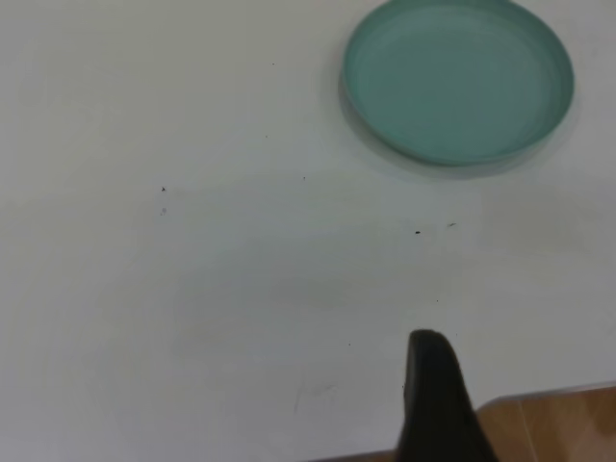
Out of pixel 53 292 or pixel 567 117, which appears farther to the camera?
pixel 567 117

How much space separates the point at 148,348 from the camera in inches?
17.01

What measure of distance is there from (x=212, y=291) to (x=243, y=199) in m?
0.08

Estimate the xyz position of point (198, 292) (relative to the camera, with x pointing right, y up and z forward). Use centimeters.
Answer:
(-8.9, -4.1, 45.1)

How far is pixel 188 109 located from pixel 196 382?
244 mm

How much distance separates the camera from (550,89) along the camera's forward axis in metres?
0.53

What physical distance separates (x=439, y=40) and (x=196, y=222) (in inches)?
11.25

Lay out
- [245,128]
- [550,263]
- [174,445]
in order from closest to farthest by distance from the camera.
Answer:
[174,445] → [550,263] → [245,128]

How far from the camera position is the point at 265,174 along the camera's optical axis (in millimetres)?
497

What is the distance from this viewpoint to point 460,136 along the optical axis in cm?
50.9

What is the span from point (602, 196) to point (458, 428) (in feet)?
1.48

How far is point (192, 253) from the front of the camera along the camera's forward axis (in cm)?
46.5

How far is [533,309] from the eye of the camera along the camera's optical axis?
0.44 m

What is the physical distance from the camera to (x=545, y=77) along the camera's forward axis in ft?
1.75

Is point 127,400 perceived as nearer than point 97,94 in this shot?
Yes

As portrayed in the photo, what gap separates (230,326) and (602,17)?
457 mm

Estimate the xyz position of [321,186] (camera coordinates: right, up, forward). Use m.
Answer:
(0.006, 0.043, 0.491)

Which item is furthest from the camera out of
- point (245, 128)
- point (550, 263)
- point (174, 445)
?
point (245, 128)

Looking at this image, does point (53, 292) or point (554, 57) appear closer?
point (53, 292)

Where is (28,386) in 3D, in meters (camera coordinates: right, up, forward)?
(-0.202, -0.105, 0.422)

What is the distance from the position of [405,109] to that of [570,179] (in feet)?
0.49

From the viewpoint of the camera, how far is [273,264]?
0.46 metres

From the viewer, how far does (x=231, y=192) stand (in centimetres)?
48.9
